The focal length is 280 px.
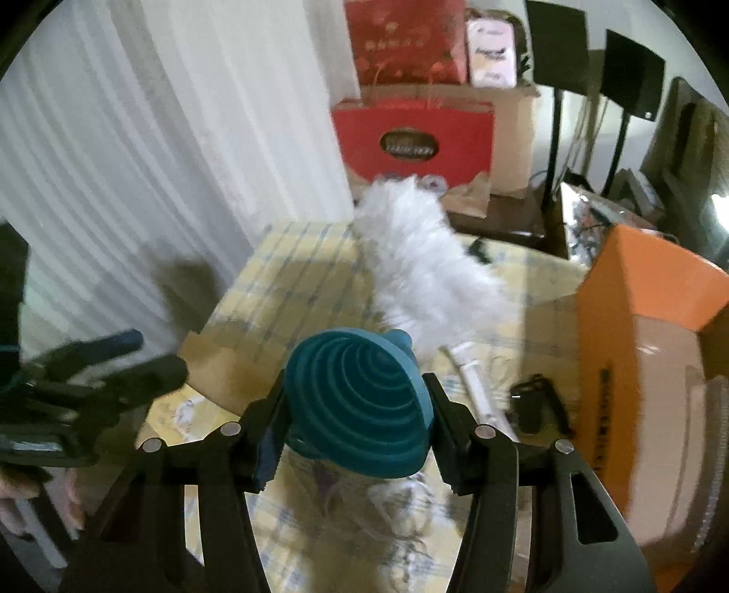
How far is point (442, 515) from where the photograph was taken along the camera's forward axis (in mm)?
145

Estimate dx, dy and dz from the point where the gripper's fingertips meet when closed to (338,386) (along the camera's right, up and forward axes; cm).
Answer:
(-0.8, 0.4, -2.3)

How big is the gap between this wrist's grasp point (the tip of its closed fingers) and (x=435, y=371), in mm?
102

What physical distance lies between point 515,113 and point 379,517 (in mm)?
639

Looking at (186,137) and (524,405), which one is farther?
(186,137)

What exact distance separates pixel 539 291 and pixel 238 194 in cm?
35.8

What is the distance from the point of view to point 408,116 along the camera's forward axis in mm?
418

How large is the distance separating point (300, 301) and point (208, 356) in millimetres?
110

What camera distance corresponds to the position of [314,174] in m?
0.436

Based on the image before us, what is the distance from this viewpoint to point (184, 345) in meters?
0.204

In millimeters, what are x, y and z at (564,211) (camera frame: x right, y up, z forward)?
(420, 184, 433)

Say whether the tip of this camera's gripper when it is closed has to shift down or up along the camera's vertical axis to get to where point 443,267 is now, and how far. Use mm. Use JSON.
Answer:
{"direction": "up", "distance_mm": 60}

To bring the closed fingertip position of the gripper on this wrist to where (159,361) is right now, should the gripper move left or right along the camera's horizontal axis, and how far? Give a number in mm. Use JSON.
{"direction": "left", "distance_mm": 93}

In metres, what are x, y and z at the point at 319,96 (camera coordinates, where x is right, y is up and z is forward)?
(-0.059, 0.320, 0.350)

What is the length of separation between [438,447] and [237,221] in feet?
1.205

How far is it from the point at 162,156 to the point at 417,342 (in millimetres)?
353

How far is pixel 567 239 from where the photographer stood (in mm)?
397

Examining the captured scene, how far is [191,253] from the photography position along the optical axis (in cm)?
38.4

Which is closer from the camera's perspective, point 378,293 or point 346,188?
point 378,293

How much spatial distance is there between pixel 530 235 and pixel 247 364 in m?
0.568

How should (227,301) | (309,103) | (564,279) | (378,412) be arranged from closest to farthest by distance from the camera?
(378,412) → (564,279) → (227,301) → (309,103)

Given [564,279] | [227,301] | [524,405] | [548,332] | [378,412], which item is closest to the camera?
[378,412]

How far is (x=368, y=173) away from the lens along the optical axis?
56.0 centimetres

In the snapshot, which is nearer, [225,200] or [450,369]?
[450,369]

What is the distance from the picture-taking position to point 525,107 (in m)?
0.370

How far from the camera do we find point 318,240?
32.3 cm

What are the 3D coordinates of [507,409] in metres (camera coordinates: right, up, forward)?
(0.113, -0.080, 0.178)
